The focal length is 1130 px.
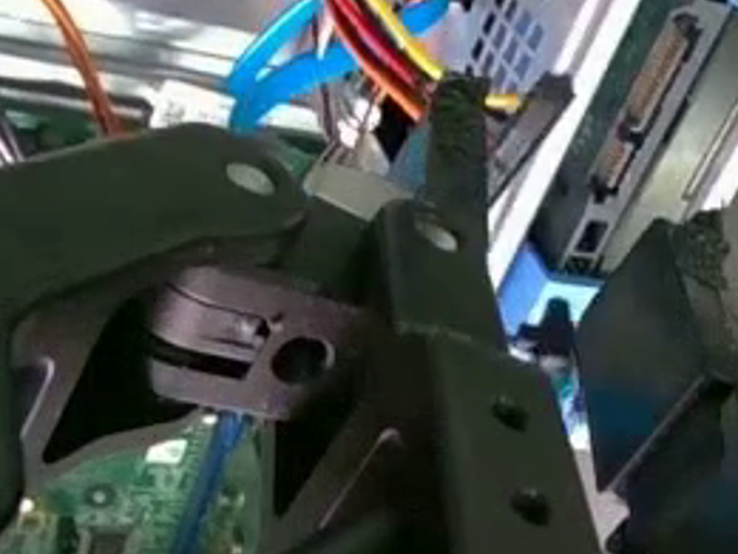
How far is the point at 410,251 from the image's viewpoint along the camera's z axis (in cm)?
11.1

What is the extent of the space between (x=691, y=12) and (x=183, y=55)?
7.22 inches

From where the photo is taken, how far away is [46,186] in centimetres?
9.5

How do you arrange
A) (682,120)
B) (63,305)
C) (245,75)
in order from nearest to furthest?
(63,305)
(682,120)
(245,75)

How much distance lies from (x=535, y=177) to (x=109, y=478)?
25.8 cm

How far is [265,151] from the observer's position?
11.5 cm

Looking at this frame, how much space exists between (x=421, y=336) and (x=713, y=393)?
49 millimetres

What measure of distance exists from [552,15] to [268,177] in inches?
4.99

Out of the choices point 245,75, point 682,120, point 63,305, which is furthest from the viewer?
point 245,75

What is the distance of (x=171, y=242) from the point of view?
9.6 centimetres

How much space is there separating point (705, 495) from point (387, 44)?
0.315 ft

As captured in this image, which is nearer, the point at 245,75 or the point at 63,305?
the point at 63,305

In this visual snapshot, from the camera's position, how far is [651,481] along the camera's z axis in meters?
0.128

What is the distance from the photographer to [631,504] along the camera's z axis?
13.0cm

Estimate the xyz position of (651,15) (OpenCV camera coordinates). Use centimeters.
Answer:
(5.3, -4.9, 20.6)

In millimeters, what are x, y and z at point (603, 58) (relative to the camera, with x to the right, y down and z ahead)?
(44, -41, 208)

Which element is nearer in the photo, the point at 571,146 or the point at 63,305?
the point at 63,305

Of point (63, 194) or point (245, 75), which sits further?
point (245, 75)

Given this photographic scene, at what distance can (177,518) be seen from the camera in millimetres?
447

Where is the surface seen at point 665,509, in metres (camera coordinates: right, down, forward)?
(0.033, 0.026, 0.122)

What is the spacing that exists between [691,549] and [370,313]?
1.61 inches

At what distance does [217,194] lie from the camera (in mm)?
104

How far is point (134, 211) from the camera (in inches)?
3.81
